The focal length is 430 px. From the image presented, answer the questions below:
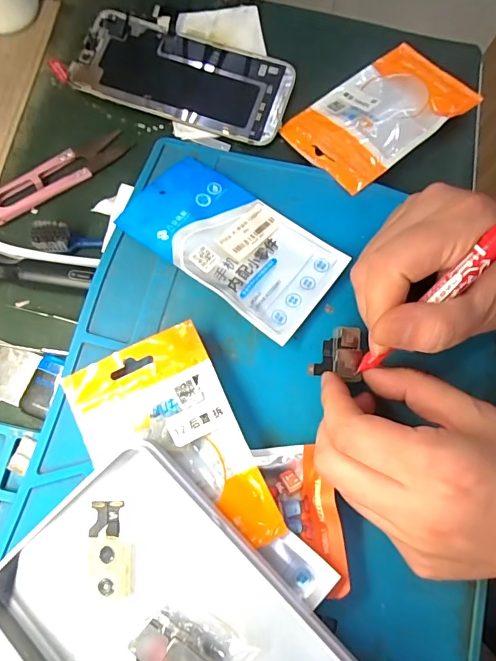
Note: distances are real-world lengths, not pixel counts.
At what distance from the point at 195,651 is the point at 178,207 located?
22.7cm

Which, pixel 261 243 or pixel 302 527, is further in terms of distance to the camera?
pixel 261 243

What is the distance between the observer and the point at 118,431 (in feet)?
0.705

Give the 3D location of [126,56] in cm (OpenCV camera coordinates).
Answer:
(-8.5, -19.0, 30.9)

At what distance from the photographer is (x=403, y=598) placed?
0.716 feet

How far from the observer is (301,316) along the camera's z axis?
0.242m

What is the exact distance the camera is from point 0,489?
22.0cm

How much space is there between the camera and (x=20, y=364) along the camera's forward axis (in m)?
0.244

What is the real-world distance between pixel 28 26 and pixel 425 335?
0.342m

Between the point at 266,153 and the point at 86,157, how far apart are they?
0.117m

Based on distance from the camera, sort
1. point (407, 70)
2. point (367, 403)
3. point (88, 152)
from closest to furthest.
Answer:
point (367, 403) → point (88, 152) → point (407, 70)

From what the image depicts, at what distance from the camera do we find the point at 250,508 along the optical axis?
205 mm

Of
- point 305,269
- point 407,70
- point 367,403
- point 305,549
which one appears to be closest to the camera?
point 305,549

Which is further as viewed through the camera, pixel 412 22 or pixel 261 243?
pixel 412 22

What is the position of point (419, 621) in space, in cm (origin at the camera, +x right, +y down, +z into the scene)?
(8.8, 14.9, 21.6)

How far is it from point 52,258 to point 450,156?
27.8 centimetres

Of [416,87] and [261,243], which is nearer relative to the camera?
[261,243]

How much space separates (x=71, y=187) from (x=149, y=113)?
7.4cm

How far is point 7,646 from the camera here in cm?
18.2

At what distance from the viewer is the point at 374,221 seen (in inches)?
10.78

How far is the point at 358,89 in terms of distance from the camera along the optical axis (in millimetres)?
313

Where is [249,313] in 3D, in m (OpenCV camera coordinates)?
(0.001, -0.009, 0.239)

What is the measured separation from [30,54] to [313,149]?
0.687ft
